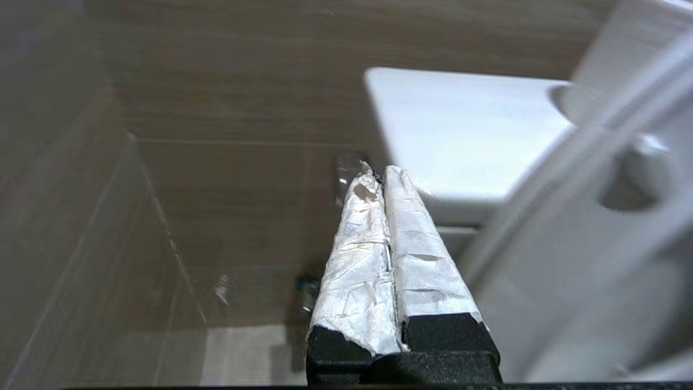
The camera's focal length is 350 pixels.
The point at 289,93 vs the point at 502,128, which is nearer the lens?
point at 502,128
Given the point at 456,209 and the tank at 465,136, return the one farther from the camera.
tank at 465,136
Relative to the point at 433,145, how far back does the point at 254,157 sit? I need it in millimetres. Roughly is fine.
216
So how far away from us is the point at 433,99 in this picture? I need it in millimetres. Roughly is fine.
326
Quick check: how far is the tank at 465,136 from the point at 502,128? I need it in millimetres. Roughly is fine.
42
I'd like the distance from the camera to the point at 484,201. I need it in millimetres. Roughly is fine.
246
how far is it the point at 456,209 to the point at 289,93
I need it in millimetres. Roughly is fine.
276
